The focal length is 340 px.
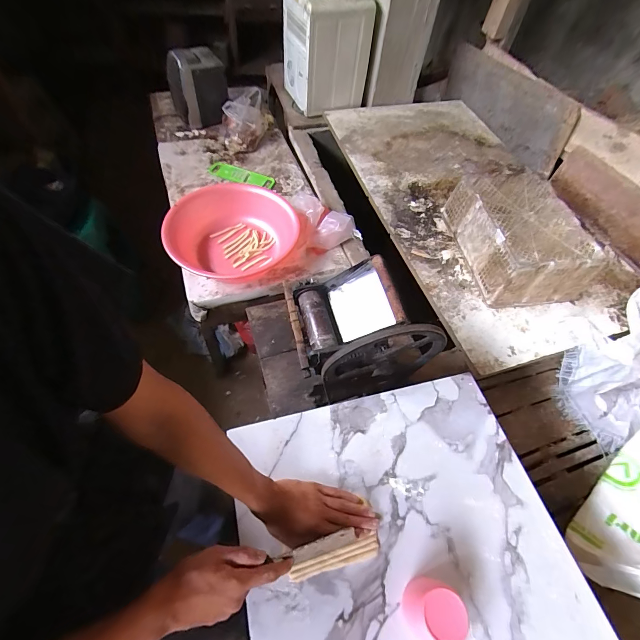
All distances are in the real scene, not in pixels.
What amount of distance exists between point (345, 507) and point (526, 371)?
92.6 centimetres

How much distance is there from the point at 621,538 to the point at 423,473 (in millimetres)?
582

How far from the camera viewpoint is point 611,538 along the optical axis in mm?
762

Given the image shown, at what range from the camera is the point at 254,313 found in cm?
98.3

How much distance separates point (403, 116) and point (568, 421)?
1.46 metres

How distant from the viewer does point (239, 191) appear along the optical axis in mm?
1177

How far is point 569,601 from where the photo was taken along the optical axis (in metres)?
0.50

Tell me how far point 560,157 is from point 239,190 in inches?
53.78

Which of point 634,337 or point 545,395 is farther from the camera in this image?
point 545,395

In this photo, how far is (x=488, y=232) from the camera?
1.06 metres

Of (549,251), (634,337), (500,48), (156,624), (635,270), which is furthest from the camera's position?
(500,48)

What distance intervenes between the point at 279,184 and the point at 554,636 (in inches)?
55.13

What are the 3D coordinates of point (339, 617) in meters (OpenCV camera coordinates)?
(0.026, 0.411, 0.465)

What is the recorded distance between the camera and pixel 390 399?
650 mm

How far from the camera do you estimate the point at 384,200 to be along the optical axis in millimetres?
1299

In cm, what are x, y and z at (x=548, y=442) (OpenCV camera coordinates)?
(69.0, 36.9, 101.5)

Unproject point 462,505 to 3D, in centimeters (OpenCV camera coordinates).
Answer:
(23.6, 30.8, 55.6)

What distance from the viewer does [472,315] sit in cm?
103.8

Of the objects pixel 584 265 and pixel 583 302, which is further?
pixel 583 302

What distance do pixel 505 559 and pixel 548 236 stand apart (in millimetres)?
961

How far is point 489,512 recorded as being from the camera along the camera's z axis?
0.55m

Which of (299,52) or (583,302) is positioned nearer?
(583,302)

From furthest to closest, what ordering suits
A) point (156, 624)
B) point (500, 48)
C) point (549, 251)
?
point (500, 48) > point (549, 251) > point (156, 624)
